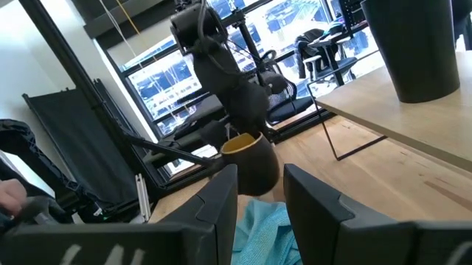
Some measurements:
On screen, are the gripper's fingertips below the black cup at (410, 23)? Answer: yes
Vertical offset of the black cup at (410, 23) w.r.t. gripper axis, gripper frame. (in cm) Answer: up by 8 centimetres
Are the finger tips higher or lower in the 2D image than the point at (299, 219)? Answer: higher
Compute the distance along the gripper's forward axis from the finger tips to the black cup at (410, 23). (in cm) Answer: 17 centimetres
